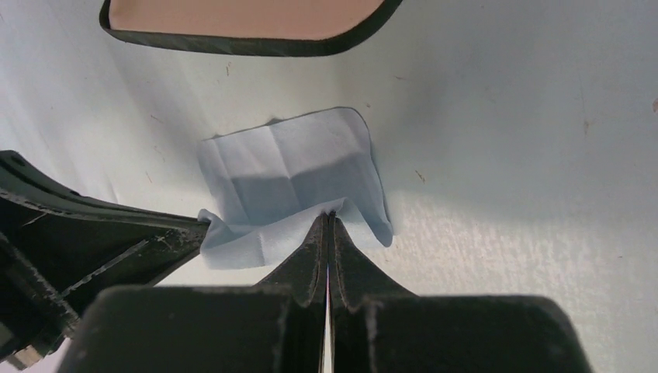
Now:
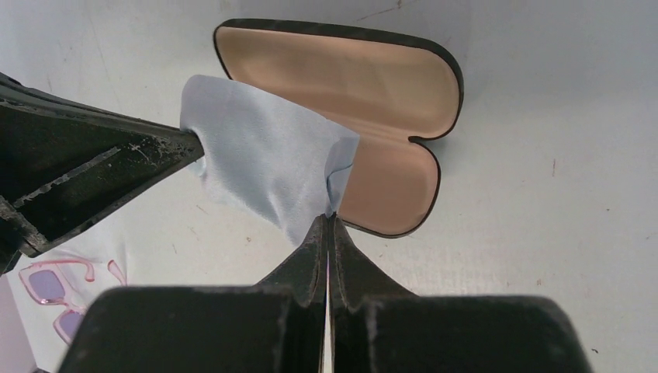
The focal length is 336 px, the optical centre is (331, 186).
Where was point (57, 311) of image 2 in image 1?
hidden
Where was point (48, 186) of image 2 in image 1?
moved
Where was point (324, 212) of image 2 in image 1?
moved
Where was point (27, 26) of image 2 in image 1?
out of view
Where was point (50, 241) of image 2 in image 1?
moved
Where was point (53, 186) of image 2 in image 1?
moved
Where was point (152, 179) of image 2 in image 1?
moved
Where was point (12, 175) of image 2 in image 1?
moved
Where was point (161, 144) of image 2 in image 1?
moved
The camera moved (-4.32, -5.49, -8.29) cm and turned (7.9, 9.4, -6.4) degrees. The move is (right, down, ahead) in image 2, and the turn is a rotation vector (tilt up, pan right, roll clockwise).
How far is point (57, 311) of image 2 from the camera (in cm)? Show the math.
In image 1: hidden, so can't triangulate
Estimated depth ≈ 51.6 cm
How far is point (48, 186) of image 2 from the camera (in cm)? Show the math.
In image 1: it moved, so can't triangulate
Estimated depth ≈ 14.8 cm
